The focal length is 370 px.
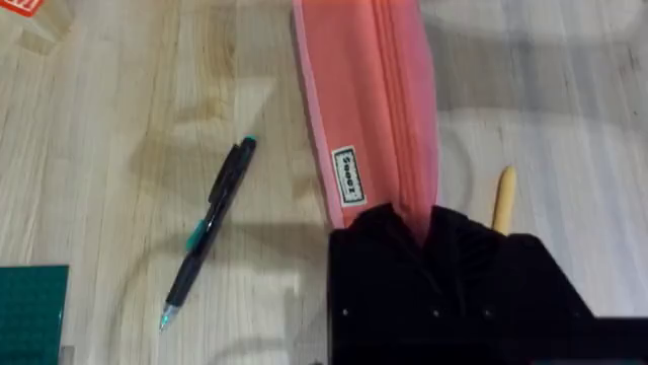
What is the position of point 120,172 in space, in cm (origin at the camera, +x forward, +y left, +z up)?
(27.3, 14.8, 1.0)

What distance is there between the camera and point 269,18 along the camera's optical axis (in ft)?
1.009

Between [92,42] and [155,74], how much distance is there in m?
0.059

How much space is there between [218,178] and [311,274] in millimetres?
96

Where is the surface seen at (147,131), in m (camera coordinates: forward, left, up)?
(0.281, 0.132, 0.042)

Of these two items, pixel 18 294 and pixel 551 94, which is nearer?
pixel 18 294

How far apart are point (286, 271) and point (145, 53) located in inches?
8.10

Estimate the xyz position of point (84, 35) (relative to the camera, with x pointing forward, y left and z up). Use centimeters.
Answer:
(29.6, 19.0, 12.1)

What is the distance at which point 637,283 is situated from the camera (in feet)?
0.896

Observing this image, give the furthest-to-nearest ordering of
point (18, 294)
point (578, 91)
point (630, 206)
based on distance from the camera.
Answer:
point (578, 91), point (630, 206), point (18, 294)

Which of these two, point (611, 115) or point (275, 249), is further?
point (611, 115)

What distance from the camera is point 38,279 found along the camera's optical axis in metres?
0.252

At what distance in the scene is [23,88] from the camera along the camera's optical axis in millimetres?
284

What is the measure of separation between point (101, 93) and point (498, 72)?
32.0 cm

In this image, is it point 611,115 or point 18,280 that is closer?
point 18,280

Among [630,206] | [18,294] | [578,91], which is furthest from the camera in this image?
[578,91]

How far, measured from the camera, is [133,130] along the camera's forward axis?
0.281m

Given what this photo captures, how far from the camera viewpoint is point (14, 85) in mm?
284

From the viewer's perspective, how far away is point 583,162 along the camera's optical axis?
0.293 metres

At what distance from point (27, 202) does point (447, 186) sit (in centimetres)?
30.9

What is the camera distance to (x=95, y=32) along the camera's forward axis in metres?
0.297

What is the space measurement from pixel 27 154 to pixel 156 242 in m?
0.119

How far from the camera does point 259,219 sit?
270 millimetres
